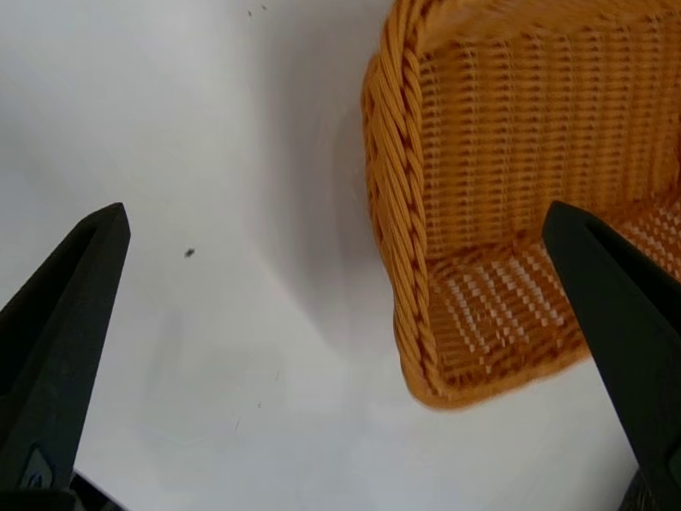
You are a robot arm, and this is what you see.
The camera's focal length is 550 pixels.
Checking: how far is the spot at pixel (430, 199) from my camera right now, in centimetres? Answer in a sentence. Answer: The distance between the lens and the spot at pixel (430, 199) is 31.2 centimetres.
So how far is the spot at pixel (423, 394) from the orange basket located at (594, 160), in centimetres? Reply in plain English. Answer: Straight-line distance, the spot at pixel (423, 394) to the orange basket located at (594, 160): 19.9 centimetres.
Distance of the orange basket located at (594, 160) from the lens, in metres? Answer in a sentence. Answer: Relative to the camera, the orange basket located at (594, 160) sits at a depth of 0.356 metres.
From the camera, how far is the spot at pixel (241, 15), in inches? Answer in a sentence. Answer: From the lens, the spot at pixel (241, 15) is about 9.8 inches away.
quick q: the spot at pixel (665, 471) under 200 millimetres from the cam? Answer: yep
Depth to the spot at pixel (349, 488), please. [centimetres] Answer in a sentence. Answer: The range from the camera to the spot at pixel (349, 488) is 38.5 centimetres.
